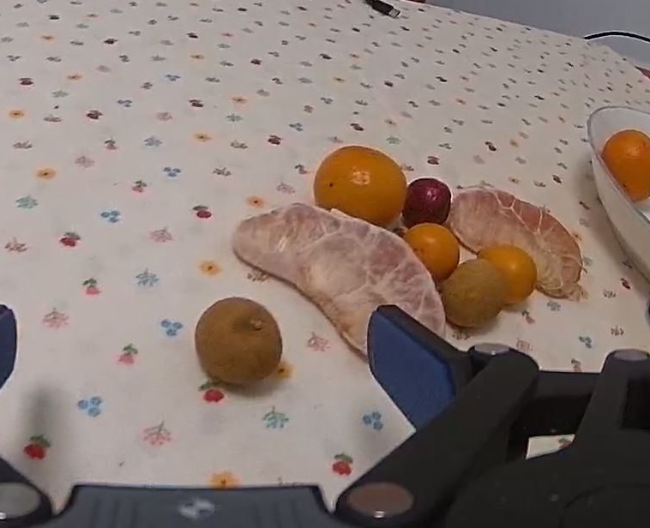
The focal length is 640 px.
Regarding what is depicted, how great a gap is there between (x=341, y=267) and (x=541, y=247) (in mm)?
107

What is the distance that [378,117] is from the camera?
36.3 cm

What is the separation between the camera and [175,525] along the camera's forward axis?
59 mm

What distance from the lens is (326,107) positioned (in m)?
0.35

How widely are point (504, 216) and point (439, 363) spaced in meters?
0.18

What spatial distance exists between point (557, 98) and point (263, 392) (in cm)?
37.9

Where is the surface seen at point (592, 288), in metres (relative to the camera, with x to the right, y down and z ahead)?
(0.133, 0.016, 0.298)

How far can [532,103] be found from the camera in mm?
452

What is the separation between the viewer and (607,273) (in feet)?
1.02

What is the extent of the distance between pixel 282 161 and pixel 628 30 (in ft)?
3.85

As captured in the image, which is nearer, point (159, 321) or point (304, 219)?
point (159, 321)

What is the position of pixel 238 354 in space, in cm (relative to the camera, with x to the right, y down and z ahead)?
(-2.5, 2.7, 18.6)

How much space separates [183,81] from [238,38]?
8.3cm

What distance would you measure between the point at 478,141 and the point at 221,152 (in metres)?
0.17

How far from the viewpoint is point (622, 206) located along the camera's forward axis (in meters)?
0.30

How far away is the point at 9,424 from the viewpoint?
0.529 ft

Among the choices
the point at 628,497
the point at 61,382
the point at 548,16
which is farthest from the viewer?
the point at 548,16

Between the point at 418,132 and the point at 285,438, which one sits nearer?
the point at 285,438

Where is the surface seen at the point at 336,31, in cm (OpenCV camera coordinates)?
(1.2, -16.9, 44.8)

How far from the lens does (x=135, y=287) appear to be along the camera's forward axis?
0.21m

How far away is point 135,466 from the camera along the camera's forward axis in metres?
0.17

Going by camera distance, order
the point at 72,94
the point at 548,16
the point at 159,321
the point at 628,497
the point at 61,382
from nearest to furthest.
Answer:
1. the point at 628,497
2. the point at 61,382
3. the point at 159,321
4. the point at 72,94
5. the point at 548,16
